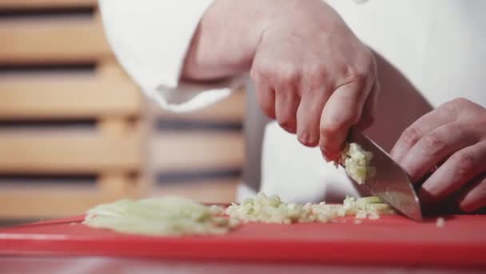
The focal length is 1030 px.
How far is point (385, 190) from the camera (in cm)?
88.1
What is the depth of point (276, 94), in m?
0.93
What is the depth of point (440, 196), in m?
0.88
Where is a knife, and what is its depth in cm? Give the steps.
Pixel: (388, 179)
Endpoints: (352, 128), (419, 220)
Size in pixels = sqrt((419 - 352)^2 + (220 - 128)^2) = 114 px
Physical size: about 9.5 cm
Depth = focal length * physical size / size in pixels = 1030 * 9.5 / 114 = 85.8 cm
